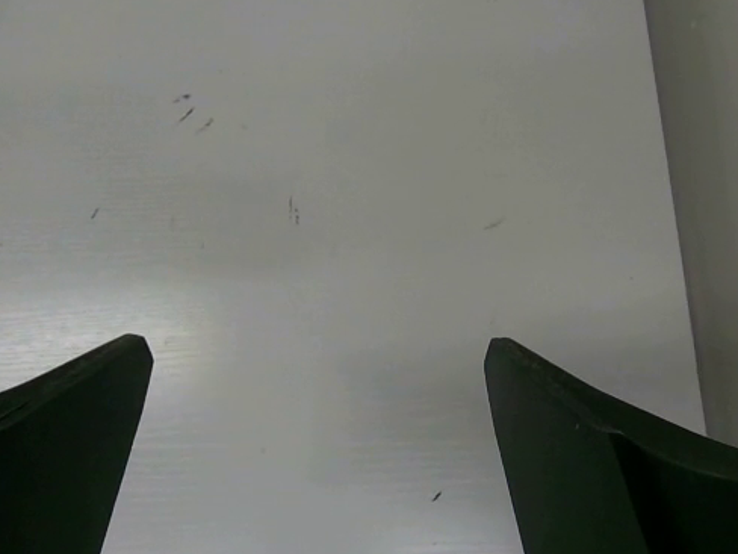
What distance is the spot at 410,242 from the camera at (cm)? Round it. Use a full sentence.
In this image, the depth of the spot at 410,242 is roughly 36 centimetres.
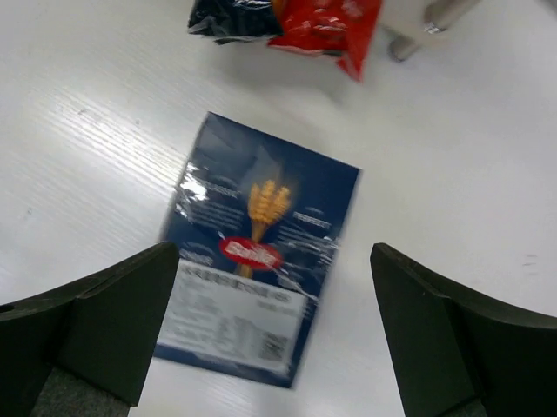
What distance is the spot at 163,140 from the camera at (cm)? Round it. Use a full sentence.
In this image, the depth of the spot at 163,140 is roughly 34 centimetres.
